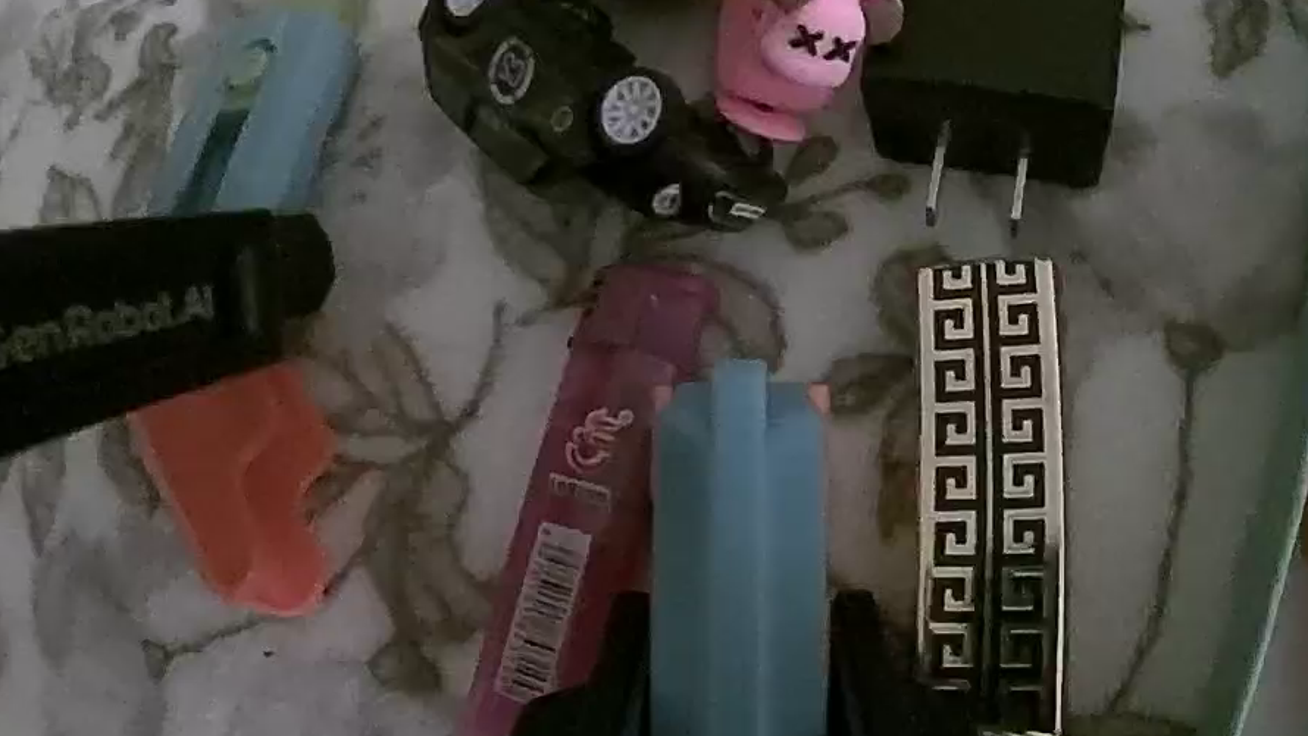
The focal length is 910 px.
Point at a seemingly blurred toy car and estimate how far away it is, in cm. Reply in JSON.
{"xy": [576, 91], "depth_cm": 12.7}
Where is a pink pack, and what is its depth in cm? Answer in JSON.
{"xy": [576, 510], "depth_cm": 12.8}
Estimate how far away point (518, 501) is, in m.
0.141
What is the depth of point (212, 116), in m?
0.161
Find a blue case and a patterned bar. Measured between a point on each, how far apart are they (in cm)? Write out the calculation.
Blue case: at (734, 642), depth ≈ 9.5 cm
Patterned bar: at (991, 481), depth ≈ 11.5 cm
Offset in the image plane ≈ 3.7 cm
Depth offset = 11.5 - 9.5 = 2.0 cm
Straight-line distance = sqrt(offset in the image plane^2 + depth offset^2) = sqrt(3.7^2 + 2.0^2) = 4.2 cm
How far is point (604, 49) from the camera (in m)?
0.134
